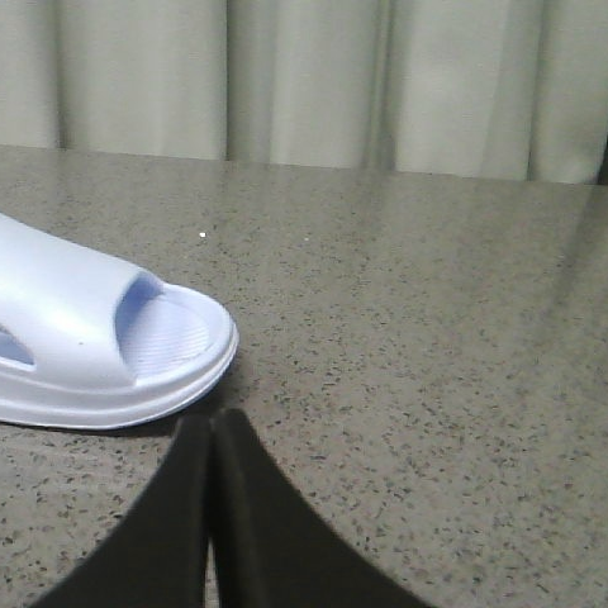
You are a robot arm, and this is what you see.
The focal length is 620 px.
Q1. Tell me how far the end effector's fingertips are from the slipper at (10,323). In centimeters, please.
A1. Approximately 13.9 cm.

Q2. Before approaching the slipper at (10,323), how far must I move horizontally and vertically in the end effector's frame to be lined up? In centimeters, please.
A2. Left 7.5 cm, down 2.2 cm.

